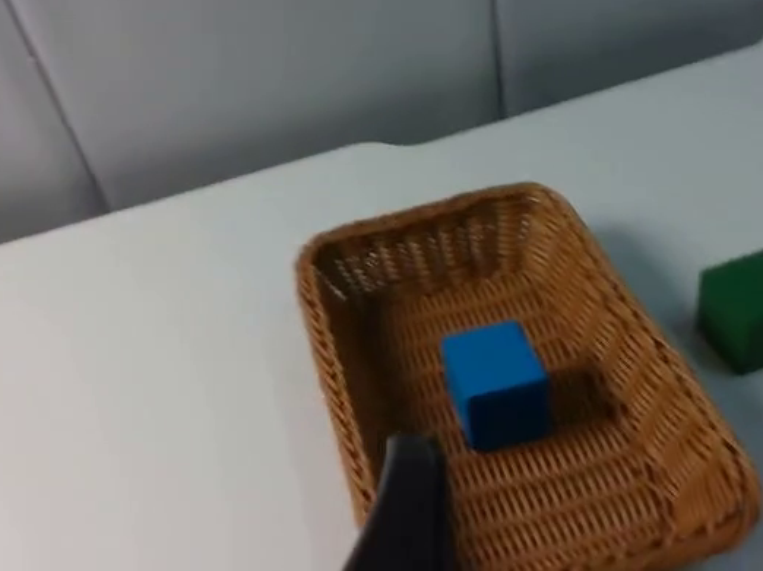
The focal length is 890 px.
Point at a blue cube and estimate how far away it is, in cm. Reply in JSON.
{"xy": [493, 381], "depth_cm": 51.5}
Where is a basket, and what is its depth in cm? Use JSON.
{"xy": [325, 338], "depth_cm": 56.2}
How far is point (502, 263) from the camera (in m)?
0.66
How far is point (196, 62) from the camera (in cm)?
79.4
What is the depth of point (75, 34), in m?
0.75
